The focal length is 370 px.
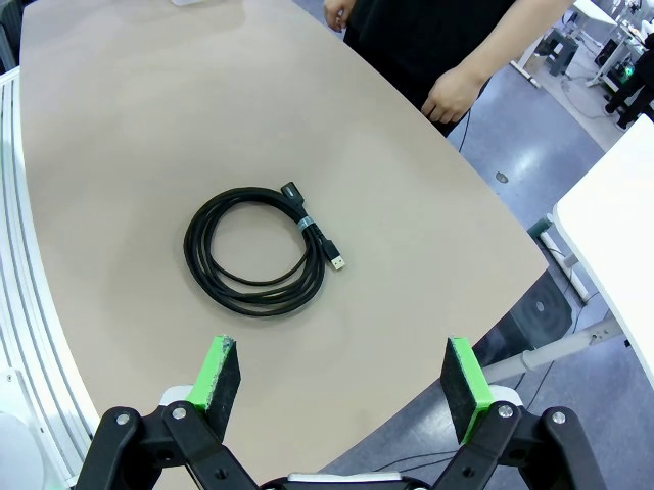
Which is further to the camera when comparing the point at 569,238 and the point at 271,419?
the point at 569,238

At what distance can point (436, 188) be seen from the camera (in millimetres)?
507

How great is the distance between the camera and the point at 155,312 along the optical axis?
1.151 feet

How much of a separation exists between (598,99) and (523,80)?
1229 millimetres

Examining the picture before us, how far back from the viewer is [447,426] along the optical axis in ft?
3.967

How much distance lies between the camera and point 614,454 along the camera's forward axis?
4.077ft

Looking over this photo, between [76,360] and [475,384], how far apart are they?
37.4 centimetres

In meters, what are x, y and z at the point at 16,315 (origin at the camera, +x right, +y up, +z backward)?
(-0.350, -0.070, -0.305)

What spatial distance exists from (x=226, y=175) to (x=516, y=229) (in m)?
0.422

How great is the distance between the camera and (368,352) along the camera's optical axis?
38.2cm

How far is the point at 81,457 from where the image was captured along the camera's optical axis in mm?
264

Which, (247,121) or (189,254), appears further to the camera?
(247,121)

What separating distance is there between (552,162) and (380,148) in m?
2.137

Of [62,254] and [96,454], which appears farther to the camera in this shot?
[62,254]

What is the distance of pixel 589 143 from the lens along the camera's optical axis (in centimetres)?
235.0

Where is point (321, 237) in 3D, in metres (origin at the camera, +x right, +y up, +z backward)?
(-0.008, 0.018, -0.416)

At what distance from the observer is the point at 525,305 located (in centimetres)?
101.6

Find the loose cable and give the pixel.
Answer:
(261, 250)
